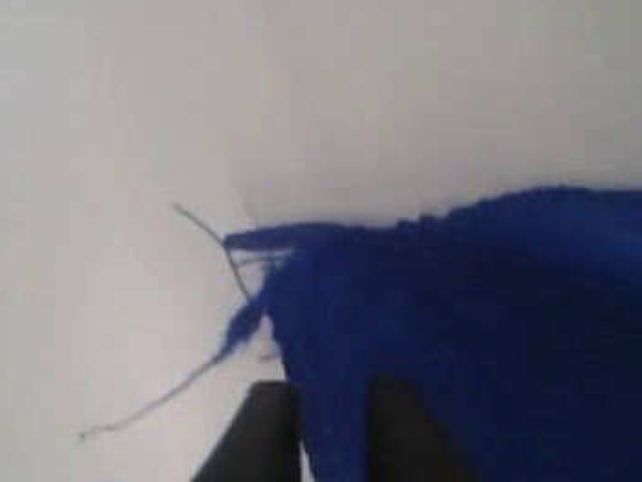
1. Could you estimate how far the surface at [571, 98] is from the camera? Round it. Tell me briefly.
From where the picture was taken, the surface at [571, 98] is about 0.17 m away.
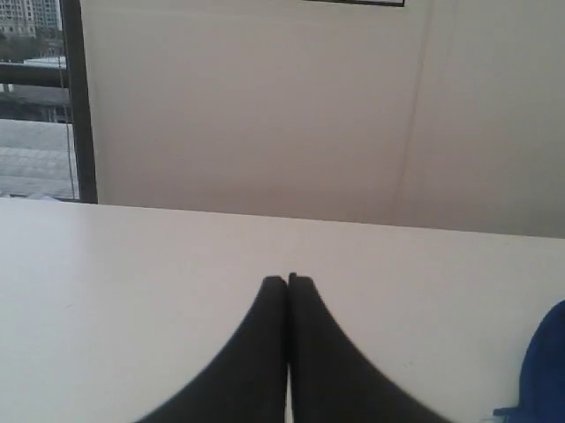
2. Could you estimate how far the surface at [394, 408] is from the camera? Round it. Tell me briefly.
From where the picture was taken, the surface at [394, 408] is about 0.06 m away.
